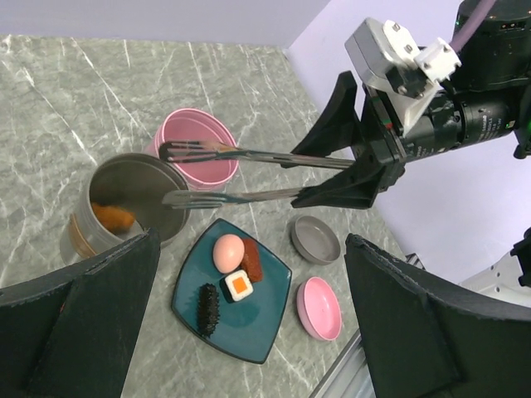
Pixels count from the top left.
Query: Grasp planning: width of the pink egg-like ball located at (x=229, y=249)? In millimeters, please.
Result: 45 mm
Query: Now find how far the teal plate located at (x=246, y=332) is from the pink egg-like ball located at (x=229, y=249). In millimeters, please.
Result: 127 mm
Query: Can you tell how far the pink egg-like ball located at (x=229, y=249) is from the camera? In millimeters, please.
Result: 489 mm
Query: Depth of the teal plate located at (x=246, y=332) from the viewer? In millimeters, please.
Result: 486 mm
